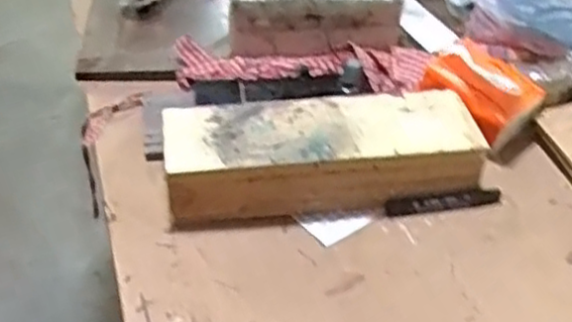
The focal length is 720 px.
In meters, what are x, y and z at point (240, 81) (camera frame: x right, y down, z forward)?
(-0.060, -0.104, 0.948)

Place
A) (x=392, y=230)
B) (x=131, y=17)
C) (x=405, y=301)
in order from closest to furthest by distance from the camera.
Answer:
1. (x=405, y=301)
2. (x=392, y=230)
3. (x=131, y=17)

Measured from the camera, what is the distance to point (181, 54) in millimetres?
1010

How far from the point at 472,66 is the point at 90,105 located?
0.49m

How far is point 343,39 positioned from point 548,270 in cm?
42.3

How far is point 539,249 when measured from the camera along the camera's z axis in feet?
2.47

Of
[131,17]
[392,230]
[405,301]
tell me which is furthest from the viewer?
[131,17]

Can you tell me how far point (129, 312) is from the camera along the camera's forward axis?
68.4 centimetres

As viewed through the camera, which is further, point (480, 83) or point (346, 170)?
point (480, 83)

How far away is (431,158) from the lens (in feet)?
2.53

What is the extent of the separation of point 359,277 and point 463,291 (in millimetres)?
103

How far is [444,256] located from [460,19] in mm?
464

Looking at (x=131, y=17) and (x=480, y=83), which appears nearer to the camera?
(x=480, y=83)

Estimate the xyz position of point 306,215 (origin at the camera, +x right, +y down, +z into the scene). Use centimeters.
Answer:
(2.3, 6.0, 79.4)

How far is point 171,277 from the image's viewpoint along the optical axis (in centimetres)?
71.9

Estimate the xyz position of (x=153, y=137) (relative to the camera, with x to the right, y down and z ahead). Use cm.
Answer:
(-16.0, -2.9, 86.6)

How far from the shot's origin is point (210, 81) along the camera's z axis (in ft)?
3.17

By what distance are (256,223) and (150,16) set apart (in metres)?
0.48

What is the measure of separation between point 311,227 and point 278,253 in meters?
0.06

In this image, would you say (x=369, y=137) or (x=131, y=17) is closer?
(x=369, y=137)

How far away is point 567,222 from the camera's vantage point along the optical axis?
2.569 ft

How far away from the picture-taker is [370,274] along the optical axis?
0.74m

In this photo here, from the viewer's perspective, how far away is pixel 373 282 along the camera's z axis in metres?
0.73
